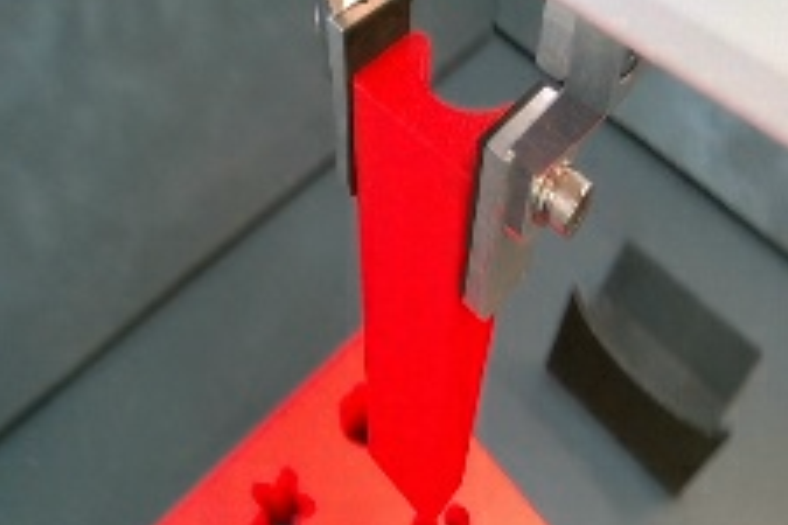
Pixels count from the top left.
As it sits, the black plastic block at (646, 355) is 64 mm tall.
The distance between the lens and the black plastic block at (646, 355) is 443 mm.
